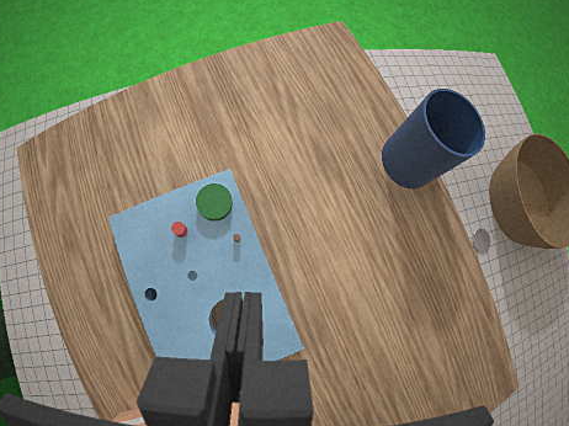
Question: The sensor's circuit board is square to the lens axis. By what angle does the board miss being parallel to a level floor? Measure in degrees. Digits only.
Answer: 14

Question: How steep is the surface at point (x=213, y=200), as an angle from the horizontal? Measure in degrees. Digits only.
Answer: 0

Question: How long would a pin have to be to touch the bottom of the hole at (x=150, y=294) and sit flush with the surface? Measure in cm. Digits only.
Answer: 1.8

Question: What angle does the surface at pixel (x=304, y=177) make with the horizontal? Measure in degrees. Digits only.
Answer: 0

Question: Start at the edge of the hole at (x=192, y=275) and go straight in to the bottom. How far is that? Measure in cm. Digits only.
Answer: 0.5

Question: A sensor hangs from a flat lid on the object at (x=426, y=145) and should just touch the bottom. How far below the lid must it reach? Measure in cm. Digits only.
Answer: 8.2

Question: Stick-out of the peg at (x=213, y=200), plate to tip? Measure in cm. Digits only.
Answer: 0.9

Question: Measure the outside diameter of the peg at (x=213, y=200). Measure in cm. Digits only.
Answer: 2.8

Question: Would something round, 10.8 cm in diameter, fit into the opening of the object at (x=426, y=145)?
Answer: No

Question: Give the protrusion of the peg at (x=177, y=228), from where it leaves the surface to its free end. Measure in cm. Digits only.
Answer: 1.3

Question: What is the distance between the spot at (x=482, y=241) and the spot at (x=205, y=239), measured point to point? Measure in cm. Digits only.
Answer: 26.7

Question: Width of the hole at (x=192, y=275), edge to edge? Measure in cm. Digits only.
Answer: 0.8

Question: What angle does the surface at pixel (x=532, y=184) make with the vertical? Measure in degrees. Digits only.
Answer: 89

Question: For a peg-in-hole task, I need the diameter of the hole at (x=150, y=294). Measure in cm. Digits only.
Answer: 1.0

